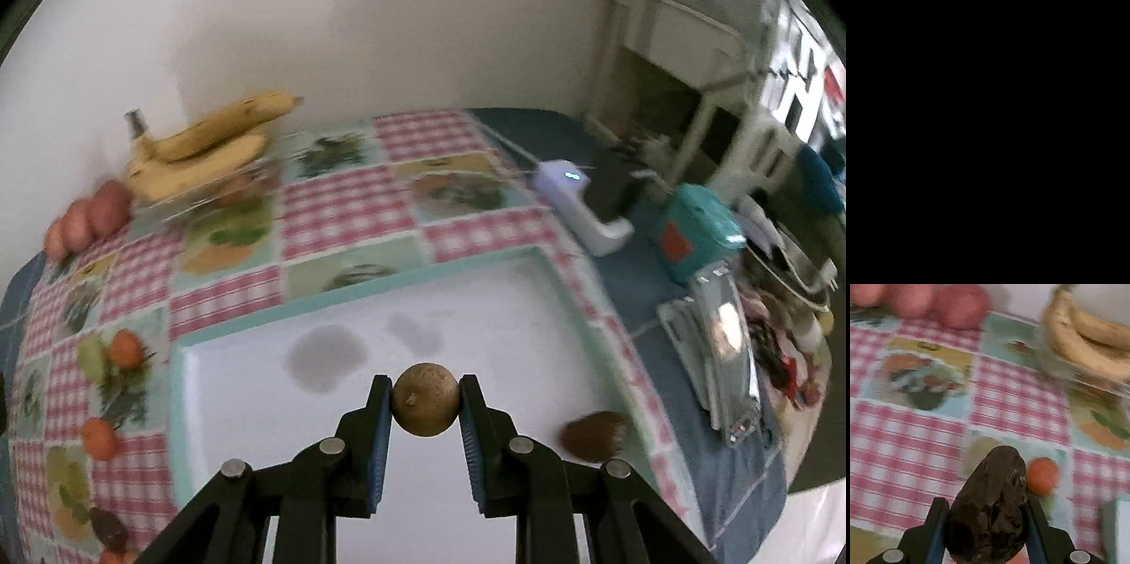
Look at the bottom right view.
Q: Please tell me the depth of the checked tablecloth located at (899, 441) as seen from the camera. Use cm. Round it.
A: 26 centimeters
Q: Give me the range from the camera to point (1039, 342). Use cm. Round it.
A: 36 centimeters
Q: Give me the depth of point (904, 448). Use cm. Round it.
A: 26 centimeters
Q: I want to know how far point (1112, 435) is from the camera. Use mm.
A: 345 millimeters
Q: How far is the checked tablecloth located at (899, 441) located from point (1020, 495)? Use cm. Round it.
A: 18 centimeters
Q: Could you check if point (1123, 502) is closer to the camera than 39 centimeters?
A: yes
